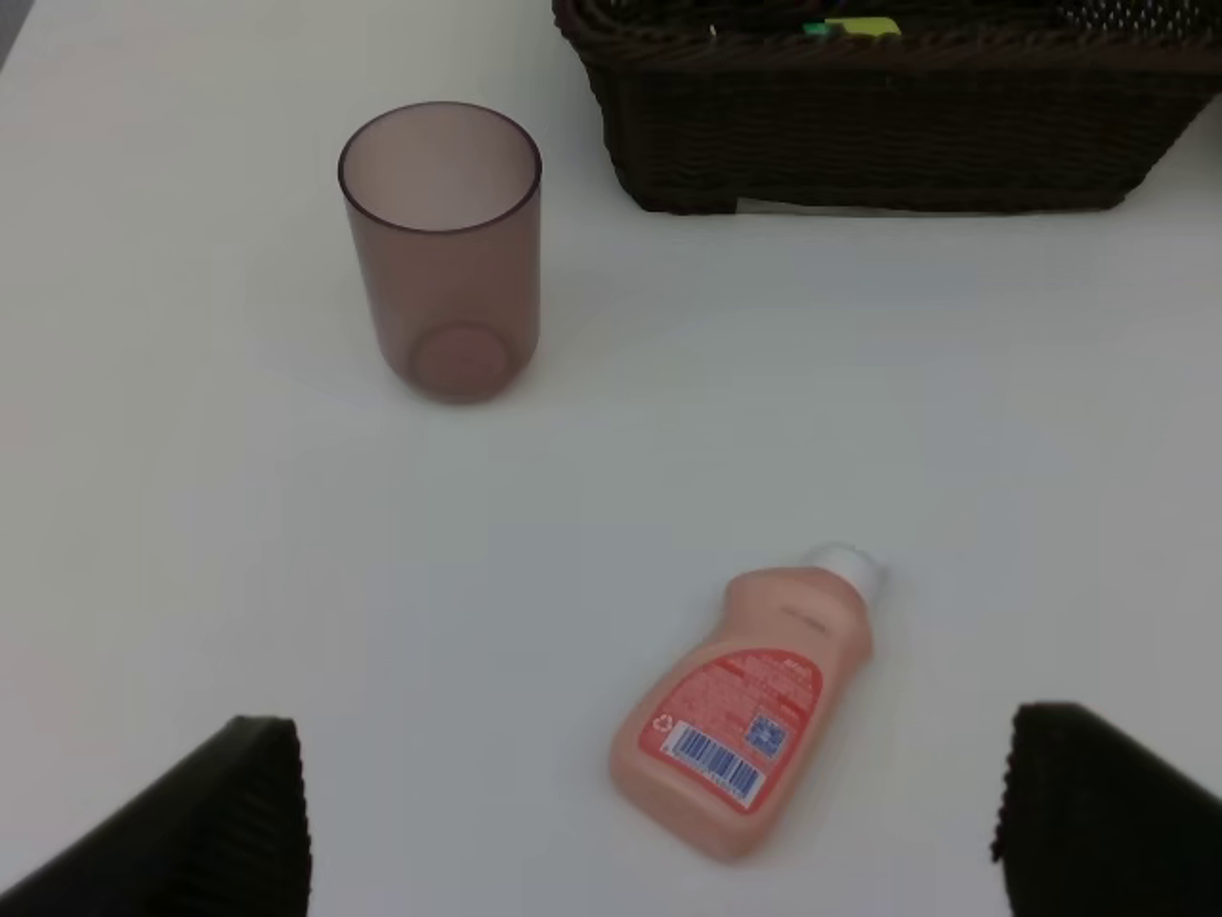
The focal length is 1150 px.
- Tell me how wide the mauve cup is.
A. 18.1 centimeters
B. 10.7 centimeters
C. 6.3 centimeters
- C. 6.3 centimeters
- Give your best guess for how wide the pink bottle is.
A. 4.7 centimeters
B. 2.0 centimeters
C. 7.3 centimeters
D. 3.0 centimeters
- A. 4.7 centimeters
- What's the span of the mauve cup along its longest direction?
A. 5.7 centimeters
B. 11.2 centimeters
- B. 11.2 centimeters
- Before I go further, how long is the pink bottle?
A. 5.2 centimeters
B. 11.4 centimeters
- B. 11.4 centimeters
